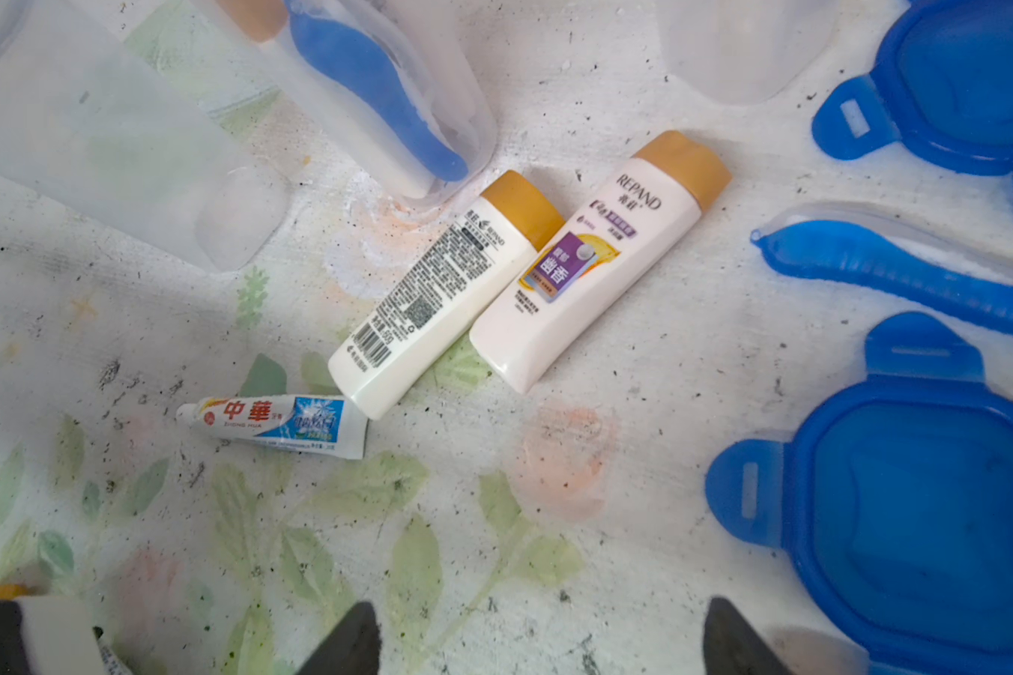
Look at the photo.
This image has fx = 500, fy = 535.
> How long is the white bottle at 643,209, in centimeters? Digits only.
11.8
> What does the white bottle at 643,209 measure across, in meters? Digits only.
0.035
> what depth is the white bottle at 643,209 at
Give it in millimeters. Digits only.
201
